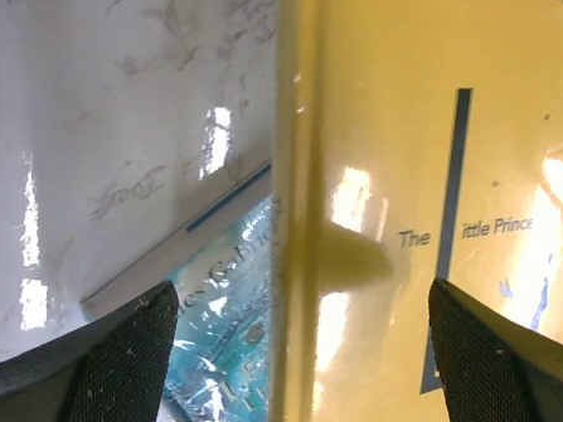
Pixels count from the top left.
A string stretched from pixel (449, 9) to pixel (73, 398) would measure 13.5 centimeters.
How much farther pixel (485, 62) is than pixel (533, 373) from the camera: 7.7 centimeters.
As the crow flies, pixel (86, 248) to pixel (485, 62) is 17.9 centimeters.
As the crow flies, pixel (346, 413) to pixel (533, 373) is 10.0 centimeters.
In this image, the depth of pixel (449, 9) is roughly 14.0 centimeters.
The depth of pixel (346, 413) is 16.3 centimeters.
Pixel (86, 248) has a depth from the camera of 22.4 centimeters.
